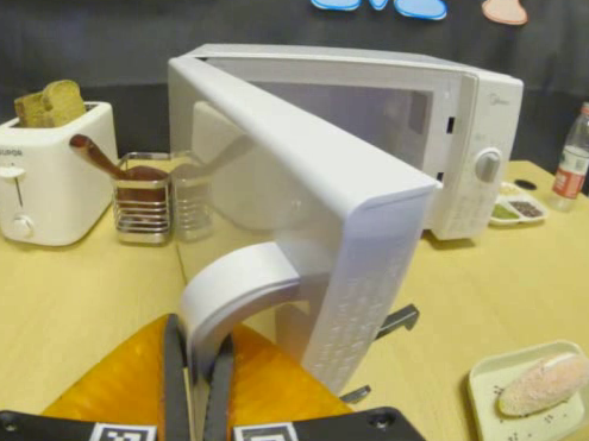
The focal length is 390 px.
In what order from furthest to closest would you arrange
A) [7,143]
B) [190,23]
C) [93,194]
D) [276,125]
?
[190,23] → [93,194] → [7,143] → [276,125]

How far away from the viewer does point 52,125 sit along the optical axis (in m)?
0.412

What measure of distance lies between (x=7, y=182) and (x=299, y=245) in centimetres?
42.6

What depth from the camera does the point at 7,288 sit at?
13.54 inches

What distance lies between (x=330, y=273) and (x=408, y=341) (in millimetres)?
322

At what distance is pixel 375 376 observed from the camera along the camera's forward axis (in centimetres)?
33.1

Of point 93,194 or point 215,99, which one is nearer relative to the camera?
point 215,99

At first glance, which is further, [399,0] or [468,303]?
[399,0]

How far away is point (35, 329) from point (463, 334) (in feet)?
1.478

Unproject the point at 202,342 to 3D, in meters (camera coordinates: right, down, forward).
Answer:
(-0.027, 0.047, 0.118)

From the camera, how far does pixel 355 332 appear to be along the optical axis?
13.0 centimetres

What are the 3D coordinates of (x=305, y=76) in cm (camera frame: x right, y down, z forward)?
(1.7, -17.2, 38.0)

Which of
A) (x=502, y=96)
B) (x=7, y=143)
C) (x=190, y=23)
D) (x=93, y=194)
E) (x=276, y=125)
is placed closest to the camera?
(x=276, y=125)

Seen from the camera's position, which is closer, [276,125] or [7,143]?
[276,125]

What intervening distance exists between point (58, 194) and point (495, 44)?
1133 millimetres

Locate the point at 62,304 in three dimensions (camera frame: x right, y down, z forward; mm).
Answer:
(-241, 117, 350)

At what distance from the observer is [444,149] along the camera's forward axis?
19.33 inches

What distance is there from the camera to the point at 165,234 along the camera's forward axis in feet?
1.618

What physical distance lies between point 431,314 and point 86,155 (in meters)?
0.438

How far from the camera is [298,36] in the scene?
2.483 ft

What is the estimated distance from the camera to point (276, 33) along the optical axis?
73.9 cm

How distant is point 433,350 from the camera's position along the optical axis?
1.197 ft

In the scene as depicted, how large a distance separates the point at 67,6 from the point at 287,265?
2.625ft
